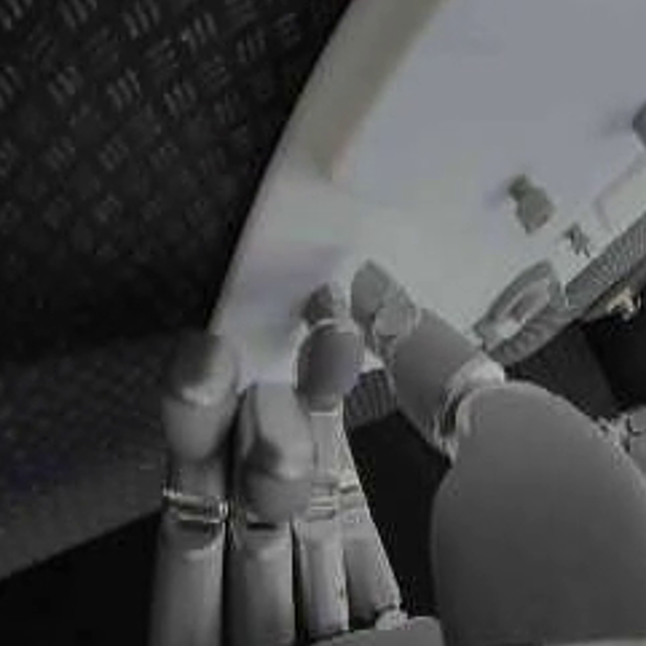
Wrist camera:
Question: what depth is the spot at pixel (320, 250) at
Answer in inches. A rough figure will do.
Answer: 5 inches.

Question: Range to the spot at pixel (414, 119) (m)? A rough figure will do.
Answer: 0.08 metres.

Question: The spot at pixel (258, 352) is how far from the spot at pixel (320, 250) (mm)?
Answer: 49 millimetres.

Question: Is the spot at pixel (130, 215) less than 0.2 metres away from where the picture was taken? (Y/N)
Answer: Y.

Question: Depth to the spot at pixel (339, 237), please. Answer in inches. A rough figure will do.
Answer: 5 inches.

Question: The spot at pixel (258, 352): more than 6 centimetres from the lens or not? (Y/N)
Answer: Y.

